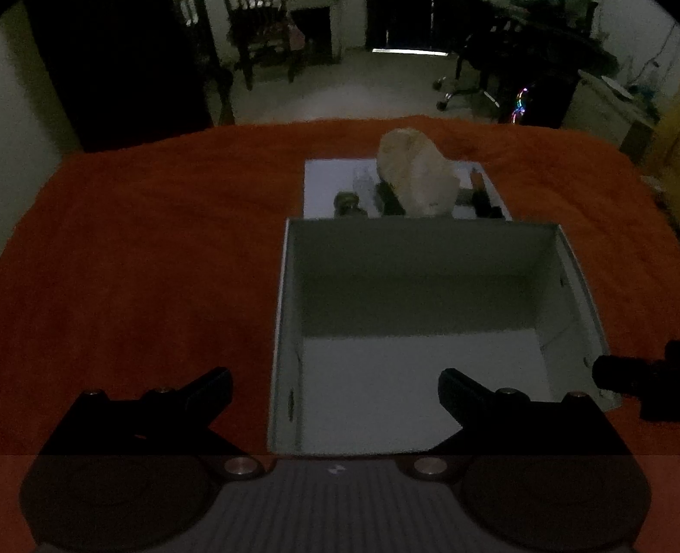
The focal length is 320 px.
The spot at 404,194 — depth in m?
0.486 metres
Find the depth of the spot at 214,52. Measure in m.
1.362 metres
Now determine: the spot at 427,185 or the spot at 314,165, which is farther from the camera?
The spot at 314,165
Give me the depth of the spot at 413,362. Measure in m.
0.391 metres
